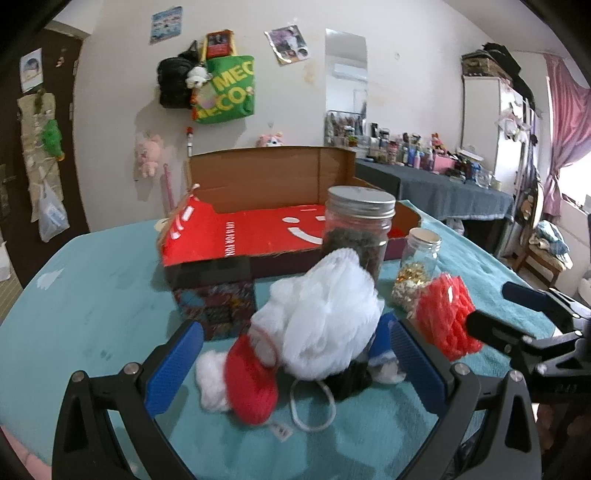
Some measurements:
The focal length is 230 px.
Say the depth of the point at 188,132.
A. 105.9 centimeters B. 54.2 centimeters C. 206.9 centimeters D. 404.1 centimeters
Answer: A
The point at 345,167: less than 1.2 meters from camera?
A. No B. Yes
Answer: B
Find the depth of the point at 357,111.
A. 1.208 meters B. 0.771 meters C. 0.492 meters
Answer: A
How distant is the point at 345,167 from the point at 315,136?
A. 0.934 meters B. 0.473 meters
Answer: A
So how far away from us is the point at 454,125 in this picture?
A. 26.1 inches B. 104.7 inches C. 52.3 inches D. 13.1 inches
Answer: C
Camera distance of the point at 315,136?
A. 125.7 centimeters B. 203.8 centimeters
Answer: A
